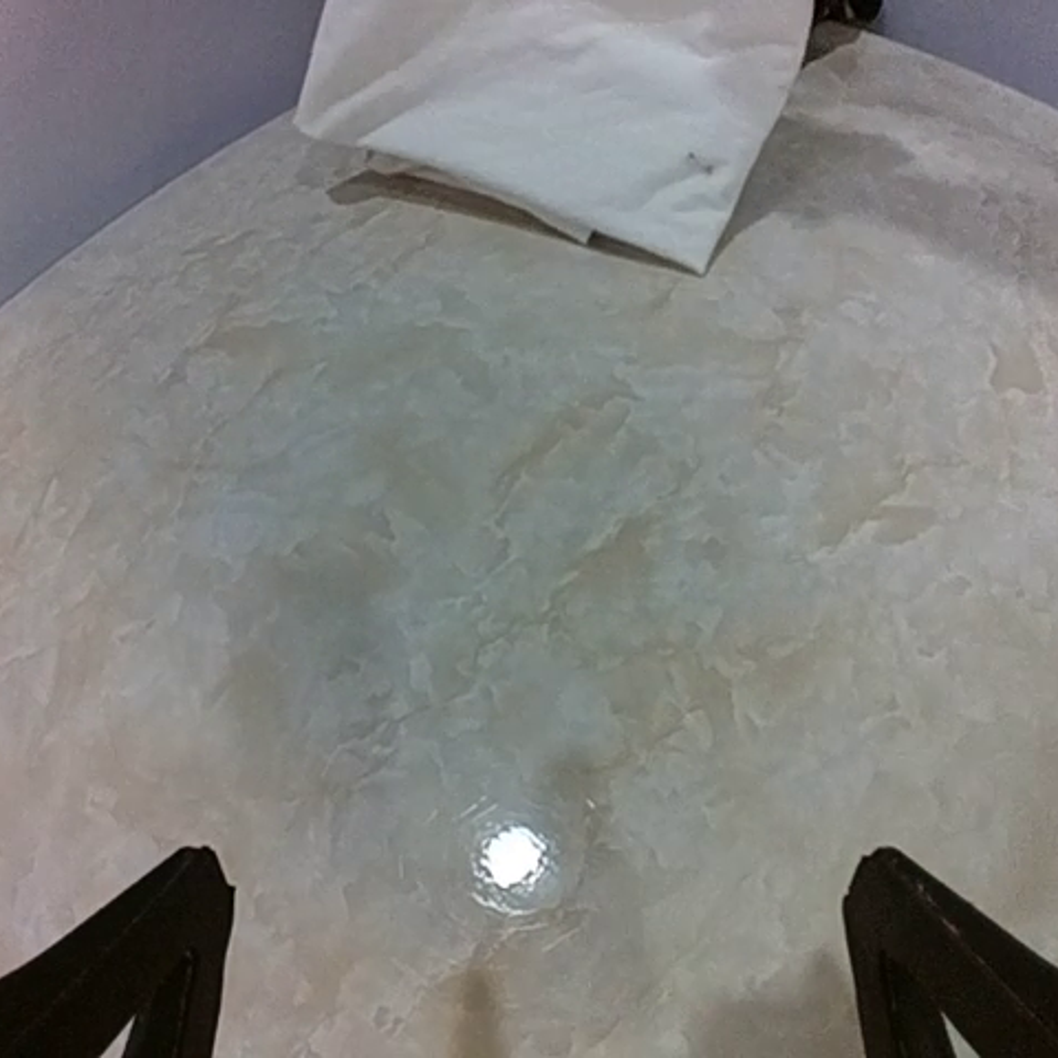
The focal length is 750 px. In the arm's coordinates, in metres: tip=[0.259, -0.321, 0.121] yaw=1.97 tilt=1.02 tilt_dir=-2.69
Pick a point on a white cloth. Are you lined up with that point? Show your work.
White cloth: at (616, 120)
Spot straight below the gripper: (572, 934)
Gap right in the picture ≈ 0.033 m
Gap up in the picture ≈ 0.332 m
Picture right, in the arm's axes = (cos(yaw), sin(yaw)) = (cos(1.97), sin(1.97)) = (-0.389, 0.921)
Picture up, in the arm's axes = (-sin(yaw), cos(yaw)) = (-0.921, -0.389)
Move = gap right × picture right + gap up × picture up = 0.033 × (-0.389, 0.921) + 0.332 × (-0.921, -0.389) = (-0.319, -0.099) m
Target = tip + move = (0.259, -0.321) + (-0.319, -0.099) = (-0.060, -0.420) m
Distance to move = √((-0.319)² + (-0.099)²) = 0.334 m
Lined up (within 0.02 m)? 0.334 ≥ 0.02, so no
